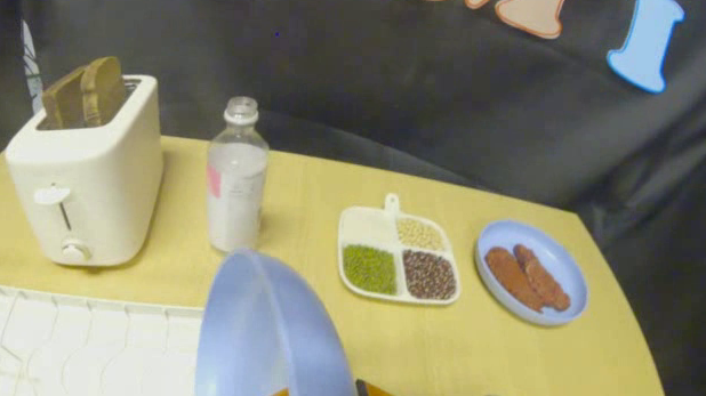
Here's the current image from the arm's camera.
Compared with the spot at (x=390, y=360), is the white toaster at (x=89, y=180) farther from the camera? Yes or no? No
Is the spot at (x=225, y=8) set back farther from the camera than the pale wooden counter at (x=463, y=368)? Yes or no? Yes
The spot at (x=103, y=73) — depth, in centimetres? Just the number. 33.0
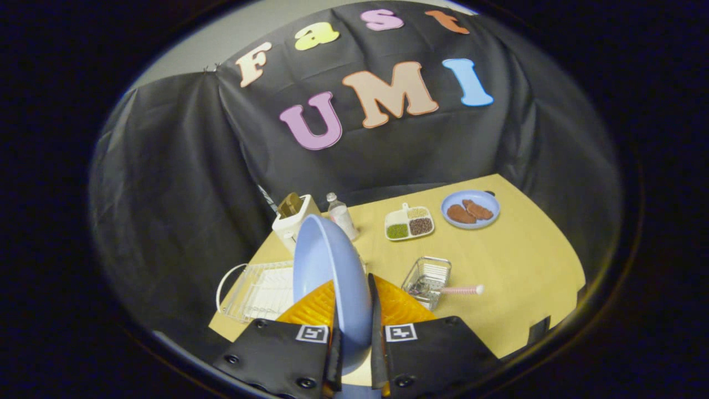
Compared with the spot at (x=271, y=132), is the spoon at (x=460, y=290) farther from the camera? Yes or no? No
Is the spot at (x=371, y=121) set back farther from the camera than the white toaster at (x=291, y=218)? Yes or no? Yes
The small bottle at (x=340, y=216) — depth, in centimetres? Just the number. 57.4
